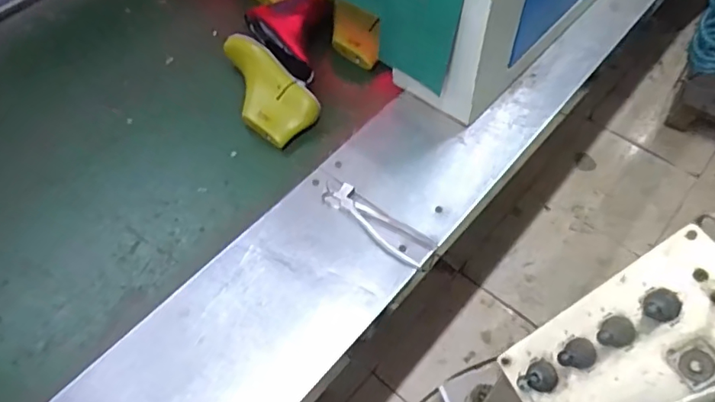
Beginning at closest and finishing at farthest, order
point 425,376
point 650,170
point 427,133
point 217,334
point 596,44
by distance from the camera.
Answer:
1. point 217,334
2. point 427,133
3. point 596,44
4. point 425,376
5. point 650,170

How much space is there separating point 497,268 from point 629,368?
92.1 cm

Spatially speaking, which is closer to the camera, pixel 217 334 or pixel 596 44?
pixel 217 334

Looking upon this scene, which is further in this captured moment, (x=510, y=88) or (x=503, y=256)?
(x=503, y=256)

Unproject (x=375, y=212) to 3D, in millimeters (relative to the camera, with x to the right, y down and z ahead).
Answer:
(27, 18, 818)

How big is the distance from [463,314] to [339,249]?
87.3cm

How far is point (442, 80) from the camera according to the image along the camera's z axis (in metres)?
0.883

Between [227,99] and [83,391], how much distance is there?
0.573 metres

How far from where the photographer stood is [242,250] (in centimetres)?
78.5

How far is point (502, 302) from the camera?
157.8cm

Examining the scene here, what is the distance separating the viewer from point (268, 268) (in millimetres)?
766

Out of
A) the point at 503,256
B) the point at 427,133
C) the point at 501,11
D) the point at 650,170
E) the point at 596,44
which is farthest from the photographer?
the point at 650,170

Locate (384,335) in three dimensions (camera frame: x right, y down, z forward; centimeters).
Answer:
(7.6, 37.2, 149.0)

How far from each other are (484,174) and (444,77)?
169 millimetres

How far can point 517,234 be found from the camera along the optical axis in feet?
5.694

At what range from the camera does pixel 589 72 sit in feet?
3.349

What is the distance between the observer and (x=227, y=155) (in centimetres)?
94.4

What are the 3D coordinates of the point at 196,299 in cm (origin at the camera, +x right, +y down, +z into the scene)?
(-22.5, 13.7, 74.8)

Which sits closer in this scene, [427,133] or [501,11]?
[501,11]

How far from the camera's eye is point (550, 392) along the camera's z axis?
77.5cm

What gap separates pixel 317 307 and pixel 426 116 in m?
0.393

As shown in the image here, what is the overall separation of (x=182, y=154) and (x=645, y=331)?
2.531 feet

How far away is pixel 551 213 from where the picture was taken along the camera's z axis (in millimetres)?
1802
